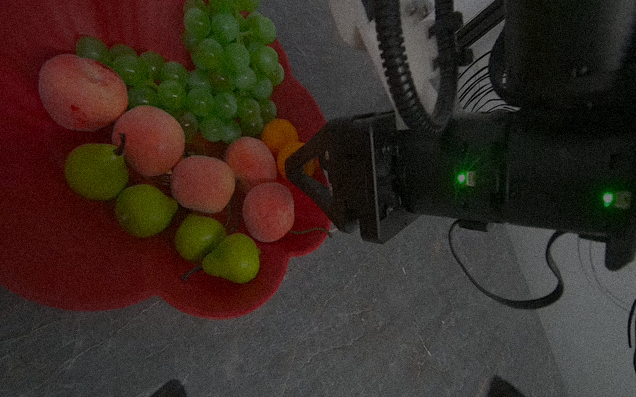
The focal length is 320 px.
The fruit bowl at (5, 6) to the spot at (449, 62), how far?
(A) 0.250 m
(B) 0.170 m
A
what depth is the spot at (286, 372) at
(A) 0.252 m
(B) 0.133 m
A
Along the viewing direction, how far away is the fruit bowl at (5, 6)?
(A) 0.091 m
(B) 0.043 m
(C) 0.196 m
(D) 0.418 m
C
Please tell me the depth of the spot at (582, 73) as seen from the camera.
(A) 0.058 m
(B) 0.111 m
B
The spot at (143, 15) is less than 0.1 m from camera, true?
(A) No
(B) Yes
A
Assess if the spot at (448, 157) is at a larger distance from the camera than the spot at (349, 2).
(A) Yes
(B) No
B
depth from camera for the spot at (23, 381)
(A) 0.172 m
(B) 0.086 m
A
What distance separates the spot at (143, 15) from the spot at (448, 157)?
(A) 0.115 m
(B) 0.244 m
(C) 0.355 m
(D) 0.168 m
B
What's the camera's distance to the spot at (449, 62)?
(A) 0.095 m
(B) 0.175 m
B
